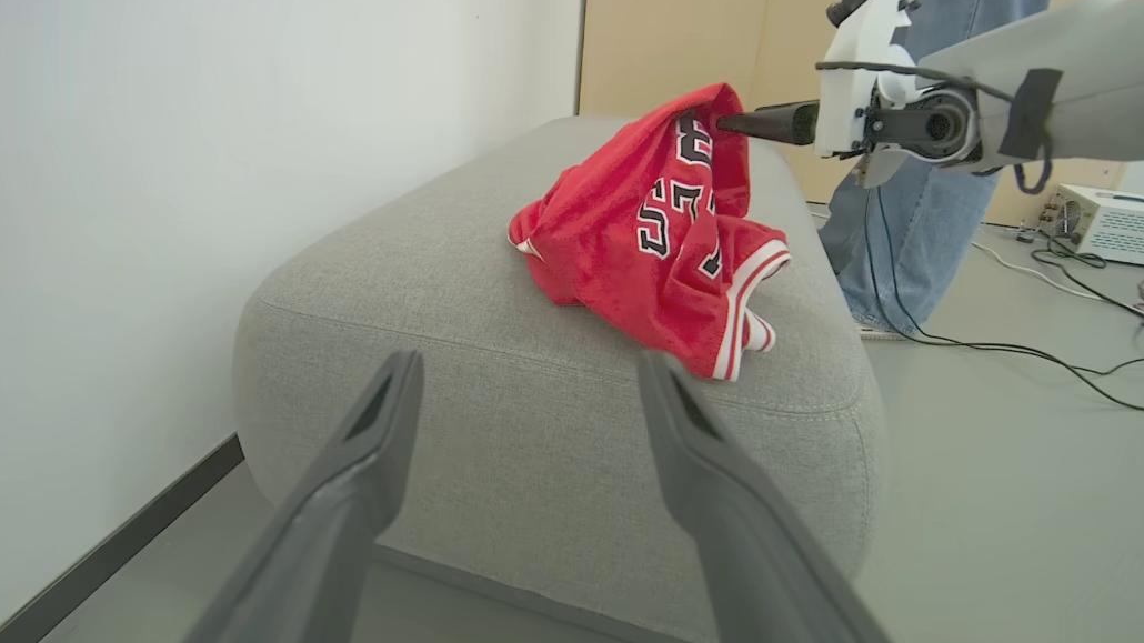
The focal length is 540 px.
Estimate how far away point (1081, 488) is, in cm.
74.9
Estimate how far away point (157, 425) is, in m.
0.62
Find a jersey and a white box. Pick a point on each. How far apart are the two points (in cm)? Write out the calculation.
Jersey: pixel (630, 249), depth ≈ 36.6 cm
White box: pixel (1131, 222), depth ≈ 147.1 cm
Difference in the image plane ≈ 168.2 cm
Depth difference = 147.1 - 36.6 = 110.5 cm
Distance = sqrt(difference in the image plane^2 + depth difference^2) = sqrt(168.2^2 + 110.5^2) = 201.2 cm
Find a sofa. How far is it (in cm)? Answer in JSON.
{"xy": [519, 461], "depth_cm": 40.5}
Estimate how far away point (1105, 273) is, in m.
1.47
